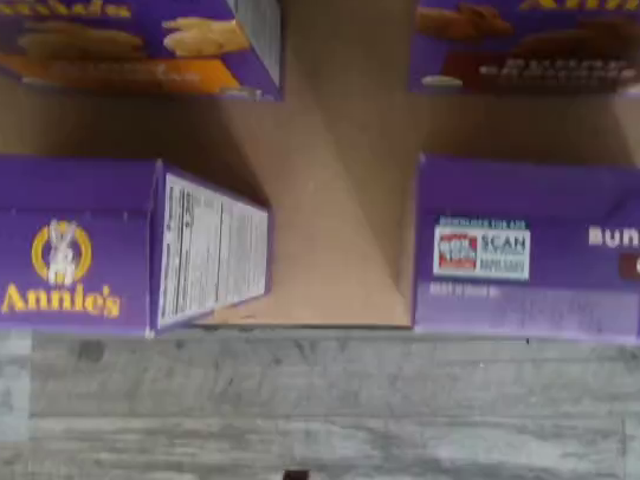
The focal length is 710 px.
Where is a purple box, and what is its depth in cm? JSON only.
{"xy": [96, 246], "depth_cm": 18.8}
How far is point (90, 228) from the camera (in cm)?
18.8
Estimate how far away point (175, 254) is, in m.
0.204
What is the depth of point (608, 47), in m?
0.306
